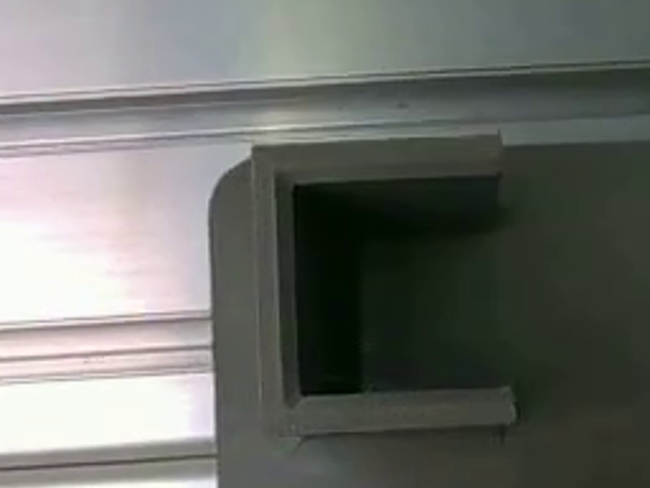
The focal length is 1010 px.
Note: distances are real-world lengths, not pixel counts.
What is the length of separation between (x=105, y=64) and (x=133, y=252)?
34mm

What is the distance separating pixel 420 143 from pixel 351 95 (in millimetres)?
49

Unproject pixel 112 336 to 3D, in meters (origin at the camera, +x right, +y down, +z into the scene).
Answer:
(-0.036, 0.017, 0.181)

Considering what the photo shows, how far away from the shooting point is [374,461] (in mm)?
165

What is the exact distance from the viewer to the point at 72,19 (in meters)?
0.191

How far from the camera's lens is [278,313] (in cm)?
13.2

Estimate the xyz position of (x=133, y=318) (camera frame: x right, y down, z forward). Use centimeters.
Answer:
(-3.2, 1.3, 17.9)

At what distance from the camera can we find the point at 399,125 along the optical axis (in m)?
0.183

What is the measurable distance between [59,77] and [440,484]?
0.098 meters

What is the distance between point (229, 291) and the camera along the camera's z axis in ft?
0.572

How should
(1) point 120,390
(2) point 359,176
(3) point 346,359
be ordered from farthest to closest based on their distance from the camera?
(1) point 120,390 > (3) point 346,359 > (2) point 359,176

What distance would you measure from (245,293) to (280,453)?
28mm

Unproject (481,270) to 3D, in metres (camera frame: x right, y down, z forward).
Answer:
(0.026, 0.005, 0.169)

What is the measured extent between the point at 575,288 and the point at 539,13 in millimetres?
50

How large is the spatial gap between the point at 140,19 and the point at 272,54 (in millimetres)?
24

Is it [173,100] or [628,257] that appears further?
[173,100]

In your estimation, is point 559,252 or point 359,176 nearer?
point 359,176

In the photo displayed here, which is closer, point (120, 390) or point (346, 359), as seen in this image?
point (346, 359)

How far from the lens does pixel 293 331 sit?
133mm

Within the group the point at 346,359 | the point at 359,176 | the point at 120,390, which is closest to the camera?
the point at 359,176

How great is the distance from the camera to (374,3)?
7.29 inches

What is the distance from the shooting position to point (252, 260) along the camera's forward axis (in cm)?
17.4

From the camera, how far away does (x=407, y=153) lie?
137mm
